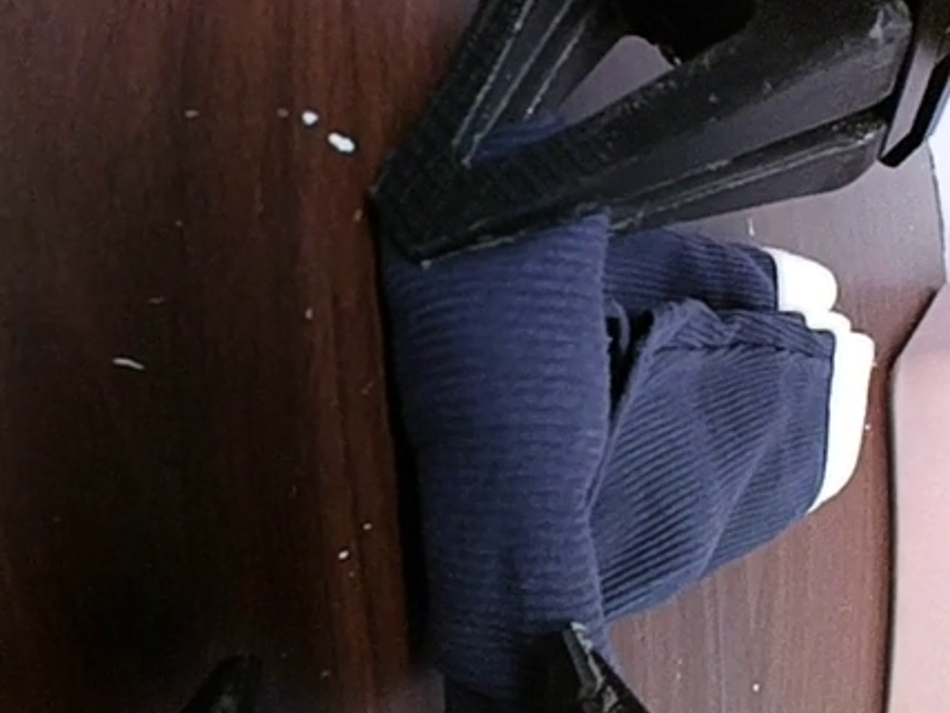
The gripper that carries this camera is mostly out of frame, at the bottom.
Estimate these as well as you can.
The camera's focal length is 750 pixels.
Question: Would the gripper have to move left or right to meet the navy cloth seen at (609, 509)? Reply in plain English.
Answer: To grasp the navy cloth seen at (609, 509), the jaws have to slide right.

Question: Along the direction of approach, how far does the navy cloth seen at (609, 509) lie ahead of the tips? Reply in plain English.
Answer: The remaining forward travel before the fingers are even with the navy cloth seen at (609, 509) is 2.1 in.

